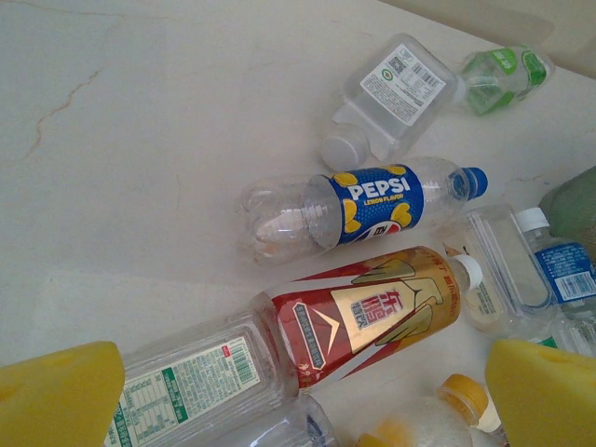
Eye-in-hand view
How wide does the blue Pepsi label seen at 382,199 measure? Roughly is fine.
=> 53 mm.
Please work out how wide the white cap seen at 346,146 is. Roughly is fine.
=> 42 mm.
Which one is deeper in the image, the white-and-green printed label seen at 160,400 or the white cap seen at 346,146?
=> The white cap.
depth from camera for the blue Pepsi label seen at 382,199
Roughly is fine.
=> 272 mm.
